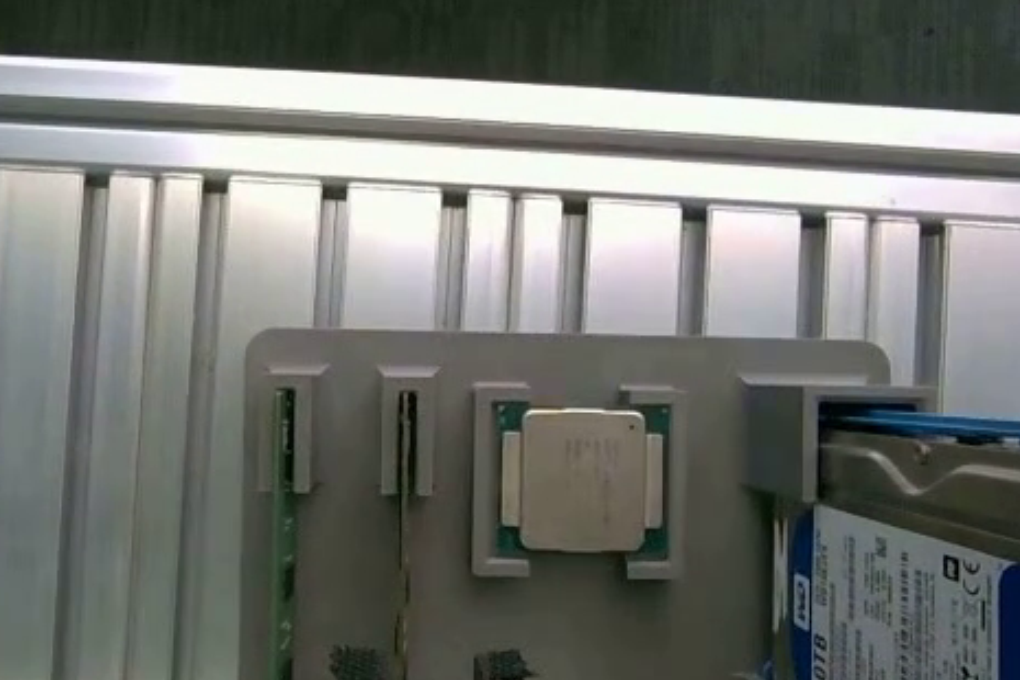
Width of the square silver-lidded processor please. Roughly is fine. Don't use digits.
four centimetres

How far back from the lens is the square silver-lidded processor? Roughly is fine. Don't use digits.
twenty-six centimetres

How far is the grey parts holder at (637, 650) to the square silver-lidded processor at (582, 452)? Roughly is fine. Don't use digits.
seven centimetres

